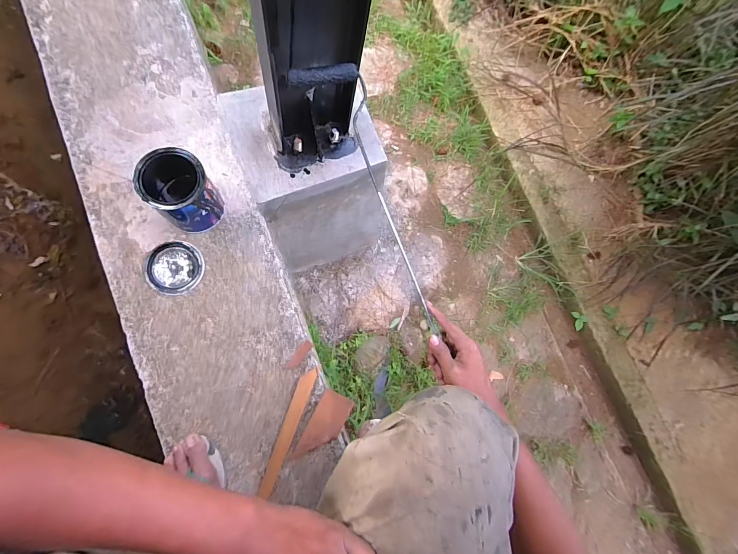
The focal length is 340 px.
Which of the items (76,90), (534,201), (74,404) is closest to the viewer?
(76,90)

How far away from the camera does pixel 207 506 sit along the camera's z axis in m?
0.306

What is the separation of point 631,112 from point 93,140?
6.563 feet

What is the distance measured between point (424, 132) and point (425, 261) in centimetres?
58.4

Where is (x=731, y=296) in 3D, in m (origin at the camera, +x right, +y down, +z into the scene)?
(1.466, 0.080, 1.383)

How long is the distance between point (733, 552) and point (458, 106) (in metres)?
2.381

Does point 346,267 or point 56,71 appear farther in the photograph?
point 346,267

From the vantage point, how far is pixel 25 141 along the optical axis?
4.463 ft

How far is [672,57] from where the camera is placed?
1.534 metres

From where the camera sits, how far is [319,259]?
1.251 meters

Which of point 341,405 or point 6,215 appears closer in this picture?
point 341,405

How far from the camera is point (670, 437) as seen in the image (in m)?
1.541

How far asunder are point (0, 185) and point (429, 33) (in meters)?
1.836

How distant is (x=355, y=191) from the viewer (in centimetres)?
86.4

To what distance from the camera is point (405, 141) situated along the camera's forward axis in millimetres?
1502

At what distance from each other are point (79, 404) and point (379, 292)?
3.833ft

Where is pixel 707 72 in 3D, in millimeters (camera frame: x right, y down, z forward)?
(1298, -786, 1312)

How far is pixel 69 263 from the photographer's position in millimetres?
1269

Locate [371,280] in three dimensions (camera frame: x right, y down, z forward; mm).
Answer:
(8, 15, 1349)

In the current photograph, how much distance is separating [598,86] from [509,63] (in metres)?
0.436

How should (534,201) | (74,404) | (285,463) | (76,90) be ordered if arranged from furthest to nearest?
(534,201) > (74,404) > (76,90) > (285,463)

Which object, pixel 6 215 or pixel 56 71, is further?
pixel 6 215

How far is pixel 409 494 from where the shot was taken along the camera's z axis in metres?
0.302
